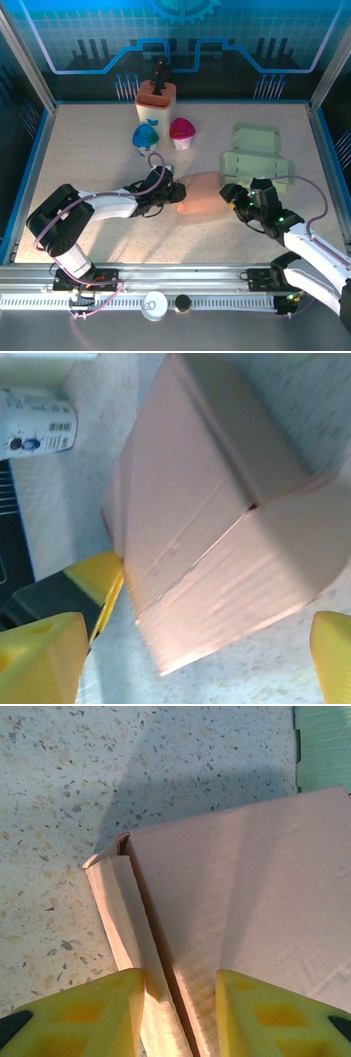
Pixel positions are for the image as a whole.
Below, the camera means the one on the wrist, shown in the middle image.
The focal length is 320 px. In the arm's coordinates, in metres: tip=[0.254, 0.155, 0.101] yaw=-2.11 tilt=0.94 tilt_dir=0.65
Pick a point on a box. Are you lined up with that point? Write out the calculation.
Box: at (209, 513)
Going straight down, the gripper lands at: (288, 591)
Offset right in the picture ≈ -0.041 m
Offset up in the picture ≈ 0.024 m
Picture right, in the arm's axes = (cos(yaw), sin(yaw)) = (cos(-2.11), sin(-2.11)) = (-0.513, -0.858)
Picture up, in the arm's axes = (-sin(yaw), cos(yaw)) = (0.858, -0.513)
Move = offset right × picture right + offset up × picture up = -0.041 × (-0.513, -0.858) + 0.024 × (0.858, -0.513) = (0.042, 0.023) m
New position = tip + move = (0.254, 0.155) + (0.042, 0.023) = (0.296, 0.178) m
Distance to move = √(0.042² + 0.023²) = 0.048 m
Lined up (within 0.02 m)? 0.048 ≥ 0.02, so no
